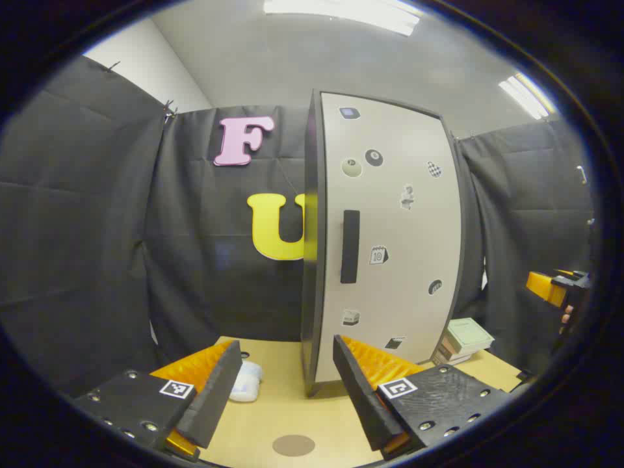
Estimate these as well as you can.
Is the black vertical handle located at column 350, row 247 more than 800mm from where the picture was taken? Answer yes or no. No
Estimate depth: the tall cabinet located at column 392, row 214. 42.9cm
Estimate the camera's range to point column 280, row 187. 92.2cm
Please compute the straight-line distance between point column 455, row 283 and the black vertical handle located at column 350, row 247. 33.9cm
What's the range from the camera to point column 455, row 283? 44.6cm
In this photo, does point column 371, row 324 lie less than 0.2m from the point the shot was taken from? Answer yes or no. No
